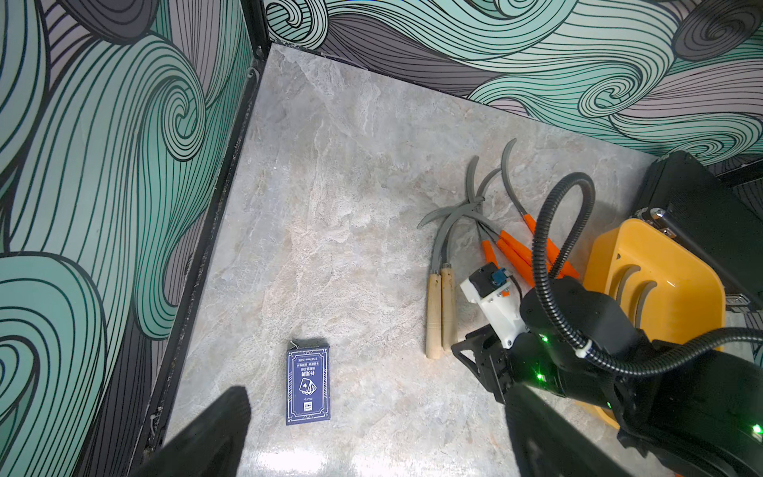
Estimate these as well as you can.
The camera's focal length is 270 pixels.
forward reach from the jaw tips to the blue card box at (308, 386) (cm) = 18.8
required lateral move for the blue card box at (308, 386) = left
